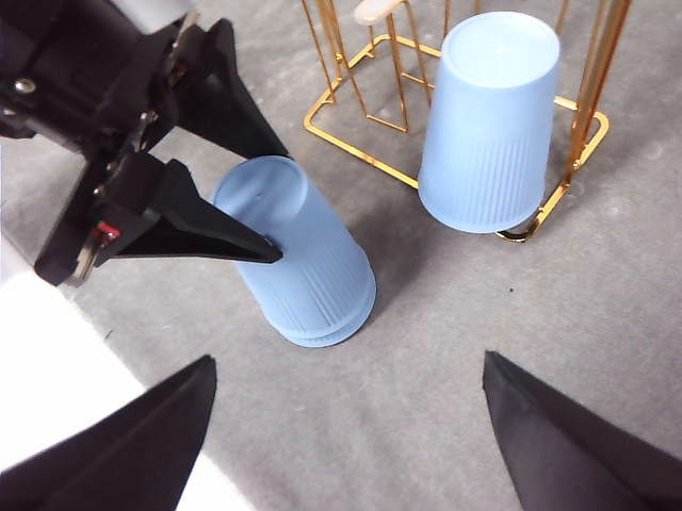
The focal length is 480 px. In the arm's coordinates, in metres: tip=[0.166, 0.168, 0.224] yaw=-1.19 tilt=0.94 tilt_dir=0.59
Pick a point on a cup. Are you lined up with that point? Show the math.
Cup: pixel (315, 295)
Going straight down, the gripper lands at: (442, 471)
Offset right in the image ≈ -0.060 m
Offset up in the image ≈ 0.091 m
Image right, in the arm's axes = (cos(yaw), sin(yaw)) = (cos(-1.19), sin(-1.19)) = (0.372, -0.928)
Image up, in the arm's axes = (-sin(yaw), cos(yaw)) = (0.928, 0.372)
Move = offset right · image right + offset up · image up = -0.060 · (0.372, -0.928) + 0.091 · (0.928, 0.372) = (0.062, 0.090) m
New position = tip + move = (0.166, 0.168) + (0.062, 0.090) = (0.228, 0.258) m
Length of the move = √(0.062² + 0.090²) = 0.109 m
Lined up (within 0.02 m)? 0.109 ≥ 0.02, so no
